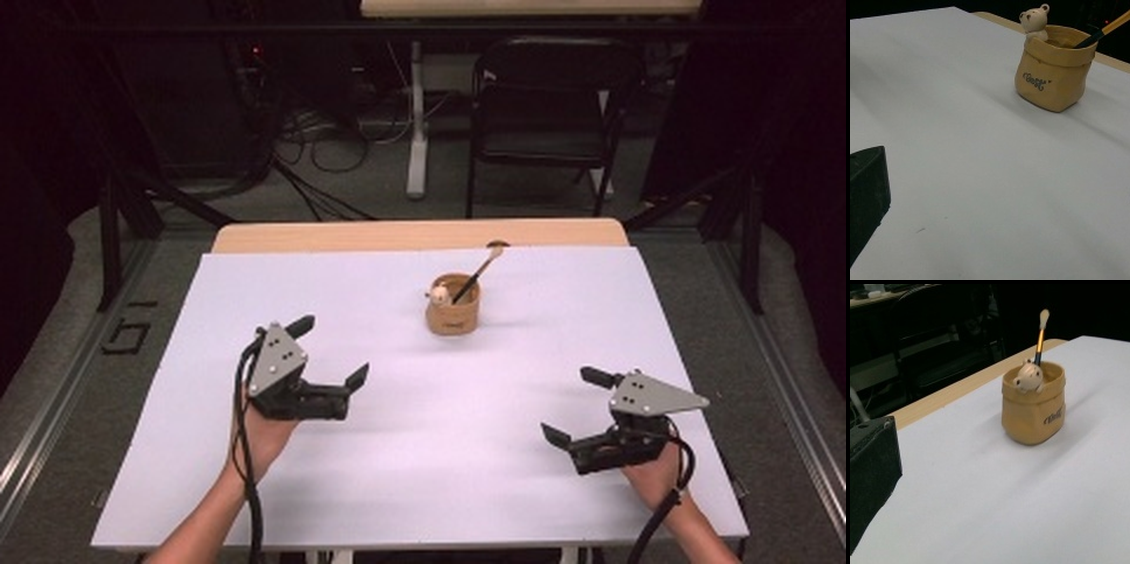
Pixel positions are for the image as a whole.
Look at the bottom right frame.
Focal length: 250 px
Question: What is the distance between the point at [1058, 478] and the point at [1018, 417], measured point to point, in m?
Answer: 0.082

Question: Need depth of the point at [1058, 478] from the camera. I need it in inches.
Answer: 10.5

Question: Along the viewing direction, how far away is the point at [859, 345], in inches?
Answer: 65.4

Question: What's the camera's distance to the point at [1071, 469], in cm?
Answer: 27.1

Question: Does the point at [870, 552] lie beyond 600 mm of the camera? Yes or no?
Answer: No.

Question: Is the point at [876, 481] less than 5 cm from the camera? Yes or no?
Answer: No.

